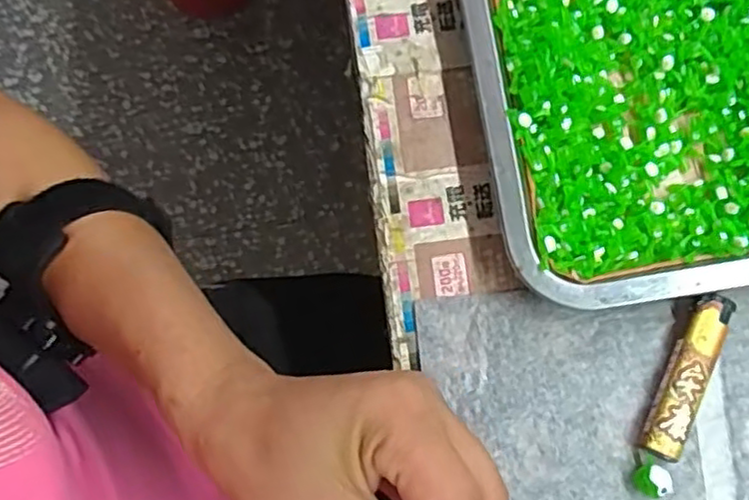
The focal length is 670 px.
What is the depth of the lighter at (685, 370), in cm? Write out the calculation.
Opposite edges: (717, 296), (653, 459)
True size ≈ 8.2 cm
Apparent size = √((717 − 653)² + (459 − 296)²) = 175 px
Depth = focal length × true size / apparent size = 670 × 8.2 / 175 = 31.4 cm
